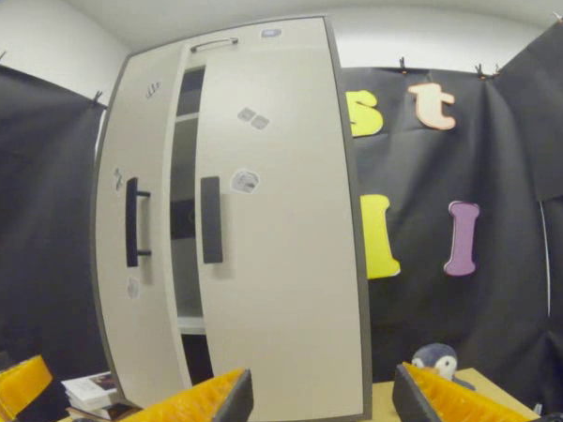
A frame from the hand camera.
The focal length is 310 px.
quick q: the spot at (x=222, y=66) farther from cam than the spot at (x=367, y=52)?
No

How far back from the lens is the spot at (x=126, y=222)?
47.4 cm

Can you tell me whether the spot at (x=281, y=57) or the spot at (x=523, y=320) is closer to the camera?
The spot at (x=281, y=57)

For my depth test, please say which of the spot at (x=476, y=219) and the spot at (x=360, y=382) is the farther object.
The spot at (x=476, y=219)

